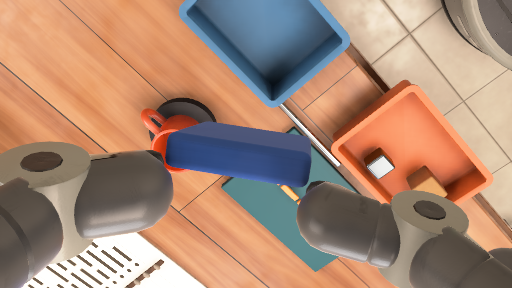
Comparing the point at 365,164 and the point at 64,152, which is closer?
the point at 64,152

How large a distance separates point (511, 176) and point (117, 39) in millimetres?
1480

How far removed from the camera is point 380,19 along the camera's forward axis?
1.39 metres

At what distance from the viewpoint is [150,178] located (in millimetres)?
132

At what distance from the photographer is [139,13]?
0.64 m

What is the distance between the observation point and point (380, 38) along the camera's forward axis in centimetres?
141.9

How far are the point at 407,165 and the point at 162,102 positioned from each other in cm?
39.5

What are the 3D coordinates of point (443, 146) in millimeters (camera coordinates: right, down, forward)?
(290, 4, 710)

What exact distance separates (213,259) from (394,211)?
0.74m

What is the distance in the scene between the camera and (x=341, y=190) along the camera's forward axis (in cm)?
13.4

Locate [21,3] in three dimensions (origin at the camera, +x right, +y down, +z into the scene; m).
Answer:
(-0.328, -0.196, 0.642)

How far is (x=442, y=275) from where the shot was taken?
0.11 meters

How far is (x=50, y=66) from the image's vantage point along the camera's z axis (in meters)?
0.68

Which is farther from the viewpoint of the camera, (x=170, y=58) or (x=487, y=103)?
(x=487, y=103)

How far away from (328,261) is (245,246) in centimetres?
14.9

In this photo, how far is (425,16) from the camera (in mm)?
1384

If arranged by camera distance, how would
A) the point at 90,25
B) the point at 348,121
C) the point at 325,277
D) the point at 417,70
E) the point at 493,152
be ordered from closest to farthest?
the point at 90,25 → the point at 348,121 → the point at 325,277 → the point at 417,70 → the point at 493,152

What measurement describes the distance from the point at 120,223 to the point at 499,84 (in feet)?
5.19

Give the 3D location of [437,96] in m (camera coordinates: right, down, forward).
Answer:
(0.590, -0.155, 1.496)

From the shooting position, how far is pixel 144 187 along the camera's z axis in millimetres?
131

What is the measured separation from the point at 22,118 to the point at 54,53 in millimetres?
127

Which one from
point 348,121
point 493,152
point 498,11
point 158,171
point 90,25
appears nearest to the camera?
point 158,171

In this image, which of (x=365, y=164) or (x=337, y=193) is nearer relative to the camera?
(x=337, y=193)
